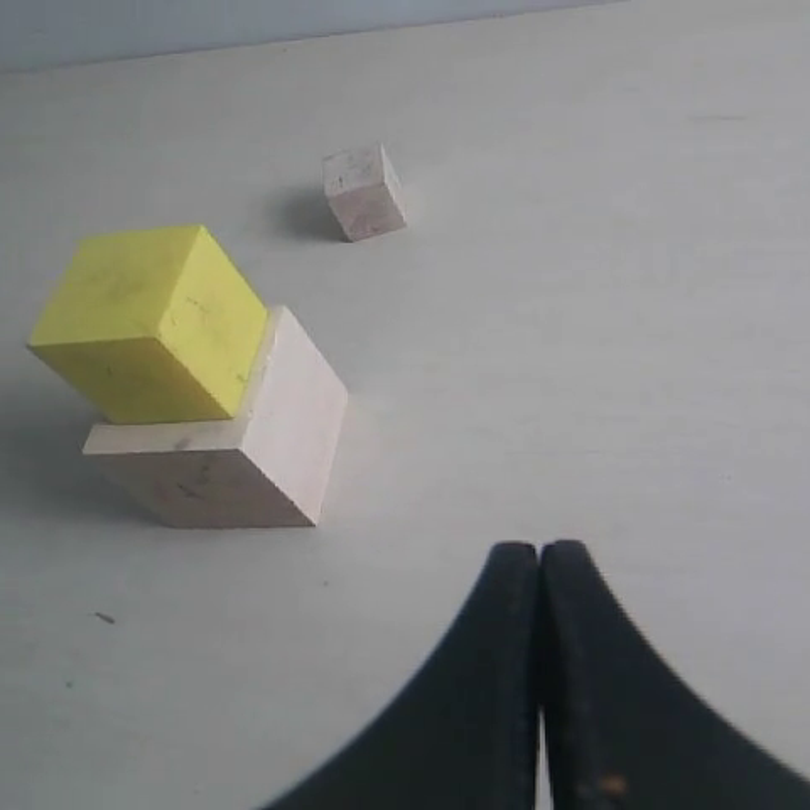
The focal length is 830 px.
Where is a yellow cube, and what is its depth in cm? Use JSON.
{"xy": [151, 324], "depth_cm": 32.8}
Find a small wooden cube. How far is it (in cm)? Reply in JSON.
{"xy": [248, 471], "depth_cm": 37.9}
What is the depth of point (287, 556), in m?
0.418
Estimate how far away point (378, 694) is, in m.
0.368
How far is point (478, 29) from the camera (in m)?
0.650
